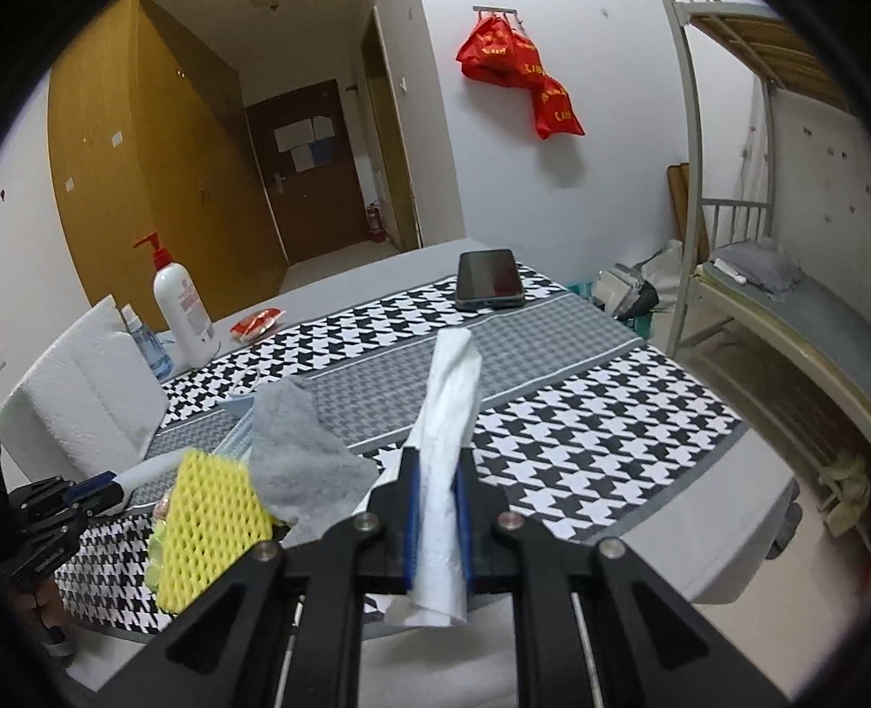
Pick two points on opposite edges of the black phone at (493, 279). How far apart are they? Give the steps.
True size ≈ 7.6 cm
Opposite edges: (457, 282), (520, 277)
Size in the image = √((520 - 457)² + (282 - 277)²) = 63 px
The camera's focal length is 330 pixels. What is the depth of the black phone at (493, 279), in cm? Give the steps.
Distance = focal length × true size / size in the image = 330 × 7.6 / 63 = 39.8 cm
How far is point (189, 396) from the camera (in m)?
0.328
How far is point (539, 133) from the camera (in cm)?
106.9
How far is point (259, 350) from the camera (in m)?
0.376
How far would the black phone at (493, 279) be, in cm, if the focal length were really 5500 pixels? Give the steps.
Distance = focal length × true size / size in the image = 5500 × 7.6 / 63 = 663.5 cm
